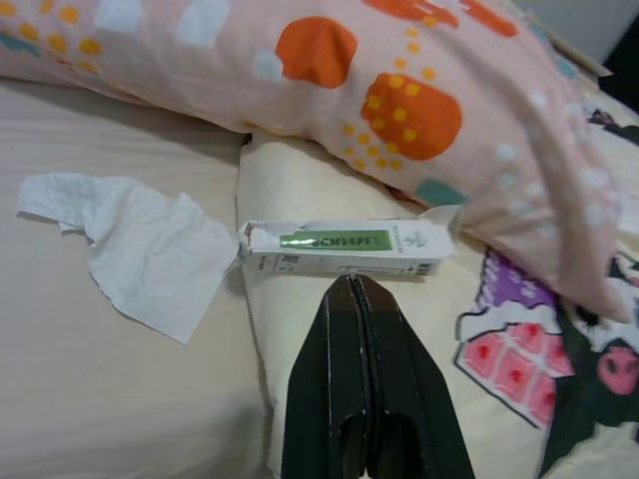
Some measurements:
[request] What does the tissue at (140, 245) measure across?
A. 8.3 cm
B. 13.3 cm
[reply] A.
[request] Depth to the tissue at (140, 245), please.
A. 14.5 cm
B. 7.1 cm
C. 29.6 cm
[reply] C.
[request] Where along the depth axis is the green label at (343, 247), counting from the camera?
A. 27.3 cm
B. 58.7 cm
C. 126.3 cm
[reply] A.
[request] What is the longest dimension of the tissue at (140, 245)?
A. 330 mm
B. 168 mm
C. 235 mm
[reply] B.
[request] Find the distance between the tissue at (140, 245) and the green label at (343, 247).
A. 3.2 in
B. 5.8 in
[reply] B.
